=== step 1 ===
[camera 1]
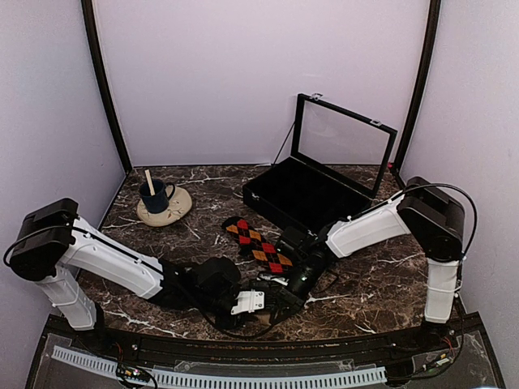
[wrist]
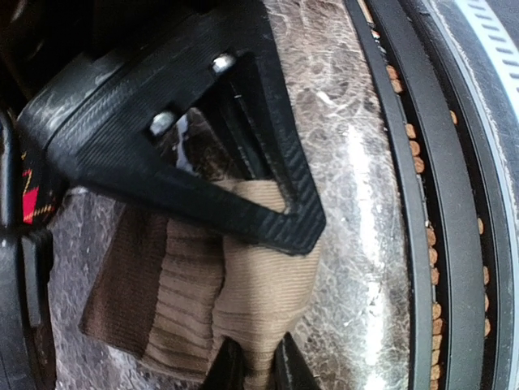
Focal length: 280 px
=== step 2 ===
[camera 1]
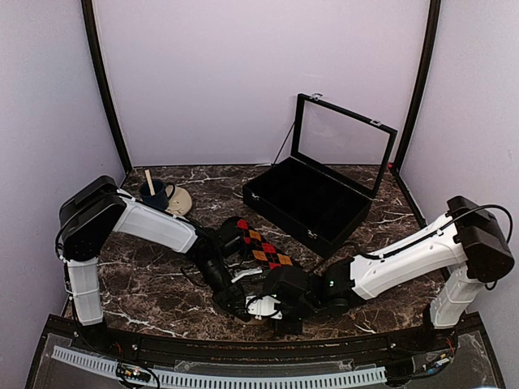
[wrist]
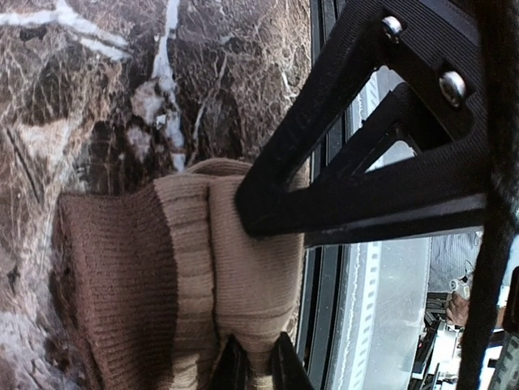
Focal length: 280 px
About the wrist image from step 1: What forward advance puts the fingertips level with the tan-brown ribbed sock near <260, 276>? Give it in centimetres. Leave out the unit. 0.6
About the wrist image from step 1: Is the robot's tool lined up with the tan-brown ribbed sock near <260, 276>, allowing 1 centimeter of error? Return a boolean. False
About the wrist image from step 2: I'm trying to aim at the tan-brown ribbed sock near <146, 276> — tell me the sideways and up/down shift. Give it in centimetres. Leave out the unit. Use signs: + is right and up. [-3.4, +3.5]
